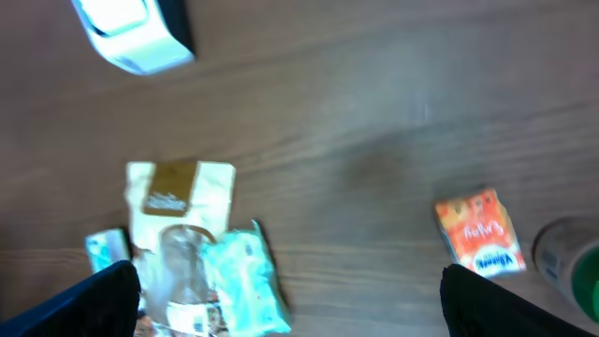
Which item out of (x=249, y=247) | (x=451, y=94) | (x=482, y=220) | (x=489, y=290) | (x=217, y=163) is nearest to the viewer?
(x=489, y=290)

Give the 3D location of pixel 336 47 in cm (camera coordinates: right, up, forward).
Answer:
(4.1, 12.5, 31.6)

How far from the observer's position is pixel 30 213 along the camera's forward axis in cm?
46.1

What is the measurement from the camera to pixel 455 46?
0.286 m

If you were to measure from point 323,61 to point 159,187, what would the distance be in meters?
0.242

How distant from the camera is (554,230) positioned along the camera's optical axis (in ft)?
0.863

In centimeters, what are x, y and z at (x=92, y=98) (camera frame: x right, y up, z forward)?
(-28.0, 9.3, 41.2)

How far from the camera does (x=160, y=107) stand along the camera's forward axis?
1.253 feet

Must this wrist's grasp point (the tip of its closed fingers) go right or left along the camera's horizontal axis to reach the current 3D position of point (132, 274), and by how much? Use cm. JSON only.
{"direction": "left", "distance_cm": 5.0}

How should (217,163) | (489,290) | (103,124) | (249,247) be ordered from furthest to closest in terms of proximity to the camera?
(103,124) > (217,163) > (249,247) > (489,290)

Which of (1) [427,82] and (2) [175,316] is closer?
(1) [427,82]

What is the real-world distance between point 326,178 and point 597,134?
0.793ft

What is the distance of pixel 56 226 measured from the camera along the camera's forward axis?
1.468ft

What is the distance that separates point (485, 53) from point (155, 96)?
369mm

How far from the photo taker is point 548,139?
10.63 inches

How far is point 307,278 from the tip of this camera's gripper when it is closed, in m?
0.265

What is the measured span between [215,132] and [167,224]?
0.396 ft

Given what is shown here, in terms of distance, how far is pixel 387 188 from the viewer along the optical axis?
0.312 meters

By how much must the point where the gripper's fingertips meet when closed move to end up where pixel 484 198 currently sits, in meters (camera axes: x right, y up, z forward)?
(0.163, 0.007, 0.167)

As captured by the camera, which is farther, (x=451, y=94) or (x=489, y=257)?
(x=451, y=94)

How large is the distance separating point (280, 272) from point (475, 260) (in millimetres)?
201

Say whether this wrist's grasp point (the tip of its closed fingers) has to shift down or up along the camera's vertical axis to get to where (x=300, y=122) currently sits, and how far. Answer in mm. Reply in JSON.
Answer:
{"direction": "up", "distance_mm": 84}

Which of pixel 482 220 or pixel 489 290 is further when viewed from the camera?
pixel 482 220

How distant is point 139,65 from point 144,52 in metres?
0.030

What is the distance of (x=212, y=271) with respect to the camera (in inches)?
13.62

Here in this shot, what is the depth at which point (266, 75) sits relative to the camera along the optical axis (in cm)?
34.0

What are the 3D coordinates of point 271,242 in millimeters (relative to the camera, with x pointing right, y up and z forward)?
(-29, -88, 353)
